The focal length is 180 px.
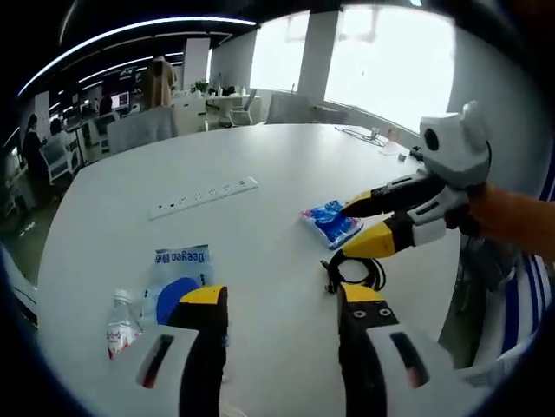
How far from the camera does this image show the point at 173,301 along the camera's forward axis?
0.202 metres

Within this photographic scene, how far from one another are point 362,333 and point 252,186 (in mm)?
452

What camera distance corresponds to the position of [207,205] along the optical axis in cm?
39.9

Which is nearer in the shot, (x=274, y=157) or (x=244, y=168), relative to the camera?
(x=244, y=168)

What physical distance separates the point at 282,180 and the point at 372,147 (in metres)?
0.858

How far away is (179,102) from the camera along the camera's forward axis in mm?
2183

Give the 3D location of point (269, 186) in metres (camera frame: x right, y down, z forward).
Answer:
(-0.036, -0.056, 0.496)

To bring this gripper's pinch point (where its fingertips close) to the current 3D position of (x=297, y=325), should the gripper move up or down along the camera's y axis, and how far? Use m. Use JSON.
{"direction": "down", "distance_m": 0.119}

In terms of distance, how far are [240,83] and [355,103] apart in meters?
3.303

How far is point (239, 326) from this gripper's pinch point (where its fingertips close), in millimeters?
154

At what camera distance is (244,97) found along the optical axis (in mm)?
2886

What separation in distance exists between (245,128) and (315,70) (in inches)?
89.00

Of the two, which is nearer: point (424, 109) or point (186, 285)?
point (186, 285)

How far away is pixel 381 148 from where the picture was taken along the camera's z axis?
1080 mm

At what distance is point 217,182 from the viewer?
1.570ft

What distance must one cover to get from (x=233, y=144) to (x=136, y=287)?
2.143 feet

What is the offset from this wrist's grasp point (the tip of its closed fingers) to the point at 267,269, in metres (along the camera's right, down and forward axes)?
(-0.023, 0.055, 0.168)

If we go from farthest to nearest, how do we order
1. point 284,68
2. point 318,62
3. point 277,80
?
point 277,80, point 284,68, point 318,62

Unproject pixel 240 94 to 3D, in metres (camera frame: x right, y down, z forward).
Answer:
(-0.818, -2.194, 3.014)

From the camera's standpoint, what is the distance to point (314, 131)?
1.083 m

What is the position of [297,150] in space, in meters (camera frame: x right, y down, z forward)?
(0.065, -0.238, 0.749)

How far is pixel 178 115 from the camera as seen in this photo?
89.54 inches

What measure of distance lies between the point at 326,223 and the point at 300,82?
308.0 cm

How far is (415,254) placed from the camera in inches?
13.86

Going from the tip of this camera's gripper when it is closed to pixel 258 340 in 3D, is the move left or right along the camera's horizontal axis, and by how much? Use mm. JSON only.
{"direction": "left", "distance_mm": 29}

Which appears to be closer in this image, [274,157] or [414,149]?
[274,157]

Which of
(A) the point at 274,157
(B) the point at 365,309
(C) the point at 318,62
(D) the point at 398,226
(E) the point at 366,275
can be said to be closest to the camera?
(B) the point at 365,309
